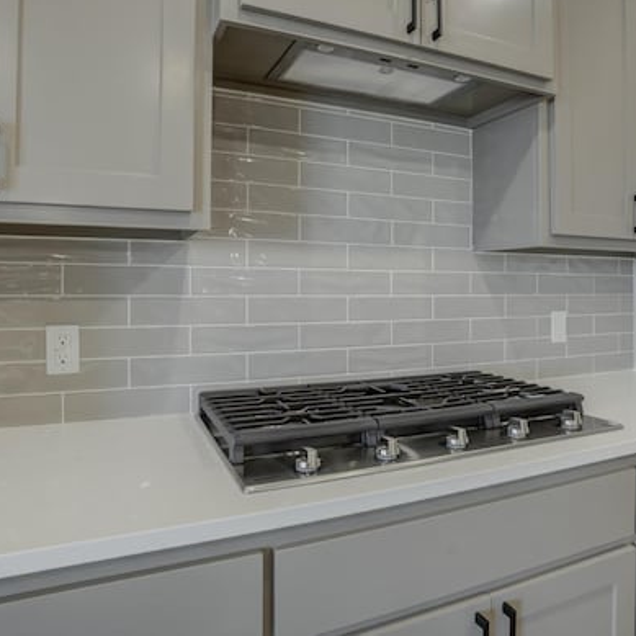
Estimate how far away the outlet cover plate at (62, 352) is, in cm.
135.4
